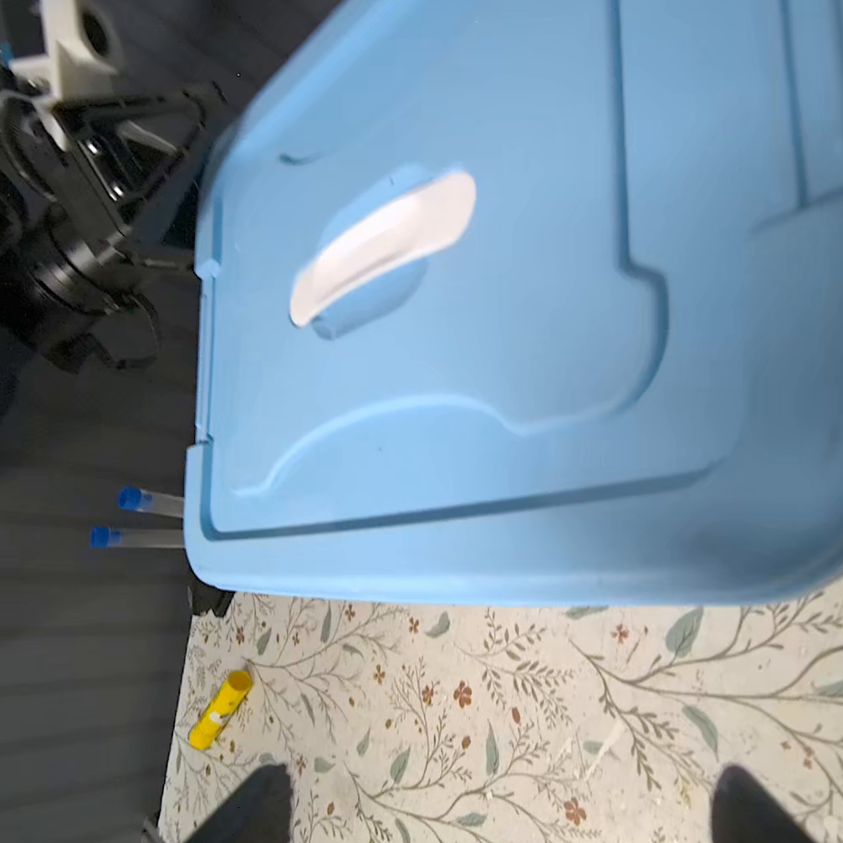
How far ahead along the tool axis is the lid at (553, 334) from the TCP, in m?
Looks like 0.090 meters.
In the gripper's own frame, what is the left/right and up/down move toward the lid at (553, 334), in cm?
Go 1.6 centimeters to the right and 5.1 centimeters up.
